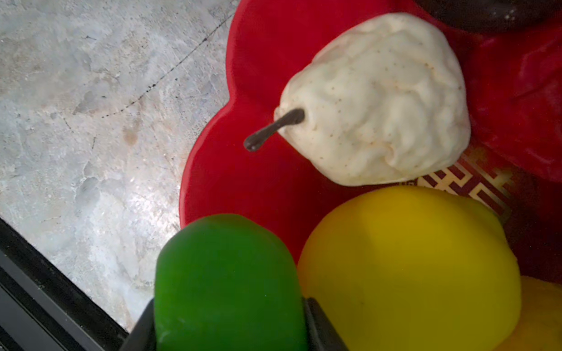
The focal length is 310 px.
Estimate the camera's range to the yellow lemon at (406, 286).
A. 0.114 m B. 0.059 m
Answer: A.
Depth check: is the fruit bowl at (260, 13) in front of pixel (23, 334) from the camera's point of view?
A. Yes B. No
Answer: A.
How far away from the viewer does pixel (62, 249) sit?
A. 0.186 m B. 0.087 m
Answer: A.
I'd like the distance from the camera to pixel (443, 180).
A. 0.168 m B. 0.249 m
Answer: A.
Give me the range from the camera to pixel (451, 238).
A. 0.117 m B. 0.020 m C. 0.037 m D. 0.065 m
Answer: A.
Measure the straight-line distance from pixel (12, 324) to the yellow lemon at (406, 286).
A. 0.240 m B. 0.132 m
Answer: A.
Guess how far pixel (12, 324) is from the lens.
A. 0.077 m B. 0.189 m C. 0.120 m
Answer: B.
